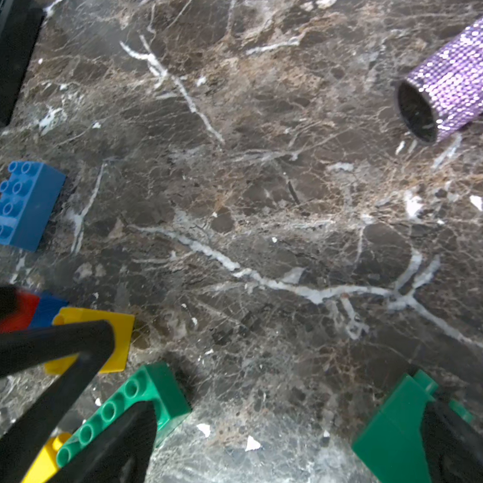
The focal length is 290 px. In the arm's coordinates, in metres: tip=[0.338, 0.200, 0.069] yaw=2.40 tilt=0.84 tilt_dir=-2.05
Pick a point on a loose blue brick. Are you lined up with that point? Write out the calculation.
Loose blue brick: at (21, 205)
Spot straight below the gripper: (320, 394)
Gap right in the picture ≈ -0.218 m
Gap up in the picture ≈ 0.116 m
Picture right, in the arm's axes = (cos(yaw), sin(yaw)) = (cos(2.40), sin(2.40)) = (-0.737, 0.675)
Picture up, in the arm's axes = (-sin(yaw), cos(yaw)) = (-0.675, -0.737)
Move = gap right × picture right + gap up × picture up = -0.218 × (-0.737, 0.675) + 0.116 × (-0.675, -0.737) = (0.082, -0.233) m
New position = tip + move = (0.338, 0.200) + (0.082, -0.233) = (0.420, -0.033) m
Length of the move = √(0.082² + (-0.233)²) = 0.247 m
Lined up (within 0.02 m)? 0.247 ≥ 0.02, so no
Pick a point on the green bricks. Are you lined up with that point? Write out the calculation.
Green bricks: at (162, 389)
Spot straight below the gripper: (320, 394)
Gap right in the picture ≈ -0.082 m
Gap up in the picture ≈ 0.001 m
Picture right, in the arm's axes = (cos(yaw), sin(yaw)) = (cos(2.40), sin(2.40)) = (-0.737, 0.675)
Picture up, in the arm's axes = (-sin(yaw), cos(yaw)) = (-0.675, -0.737)
Move = gap right × picture right + gap up × picture up = -0.082 × (-0.737, 0.675) + 0.001 × (-0.675, -0.737) = (0.060, -0.056) m
New position = tip + move = (0.338, 0.200) + (0.060, -0.056) = (0.398, 0.144) m
Length of the move = √(0.060² + (-0.056)²) = 0.082 m
Lined up (within 0.02 m)? 0.082 ≥ 0.02, so no
